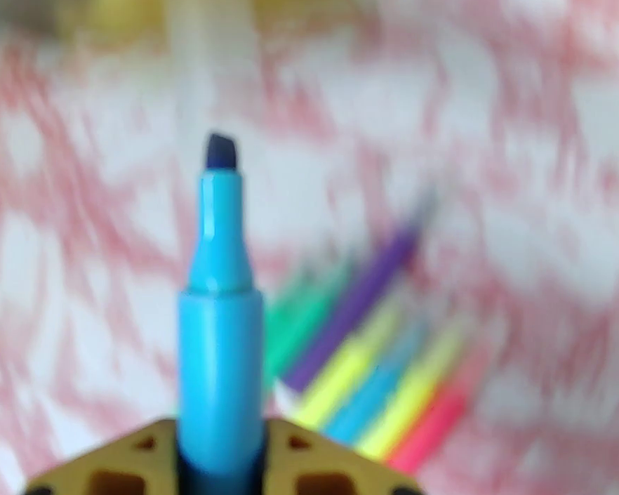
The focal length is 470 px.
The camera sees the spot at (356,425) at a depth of 0.192 meters.
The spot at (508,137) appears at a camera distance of 0.230 meters.
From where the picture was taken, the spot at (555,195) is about 0.213 meters away.
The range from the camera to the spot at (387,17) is 0.280 meters.
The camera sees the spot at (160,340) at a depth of 0.244 meters.
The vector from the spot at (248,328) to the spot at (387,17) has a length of 0.271 meters.
